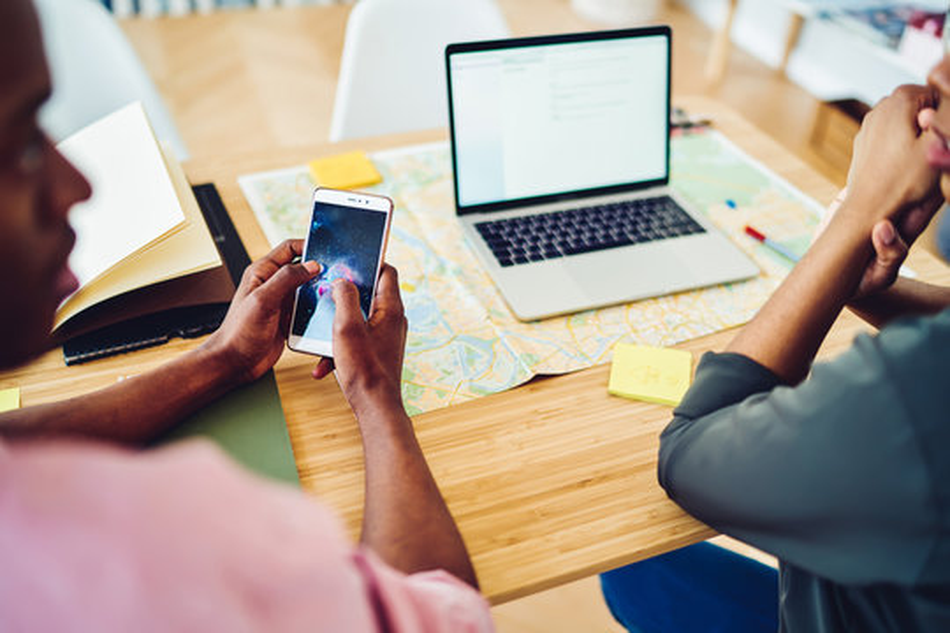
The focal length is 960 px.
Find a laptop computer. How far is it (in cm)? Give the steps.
Pixel: (576, 171)
Endpoints: (498, 41), (646, 294)
Apparent size = √((646 - 498)² + (294 - 41)²) = 293 px
Real size ≈ 34.5 cm
Distance from the camera = focal length · real size / apparent size = 960 · 34.5 / 293 = 113.0 cm
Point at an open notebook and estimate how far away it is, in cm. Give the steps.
Pixel: (134, 229)
Endpoints: (122, 108), (143, 312)
Apparent size = √((143 - 122)² + (312 - 108)²) = 205 px
Real size ≈ 21.1 cm
Distance from the camera = focal length · real size / apparent size = 960 · 21.1 / 205 = 98.8 cm
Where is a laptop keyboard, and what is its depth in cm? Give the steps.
Pixel: (584, 229)
Endpoints: (486, 243), (692, 218)
Apparent size = √((692 - 486)² + (243 - 218)²) = 208 px
Real size ≈ 24.5 cm
Distance from the camera = focal length · real size / apparent size = 960 · 24.5 / 208 = 113.1 cm
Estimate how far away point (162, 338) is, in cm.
97.3
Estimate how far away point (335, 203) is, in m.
0.97
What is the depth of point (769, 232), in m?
1.18
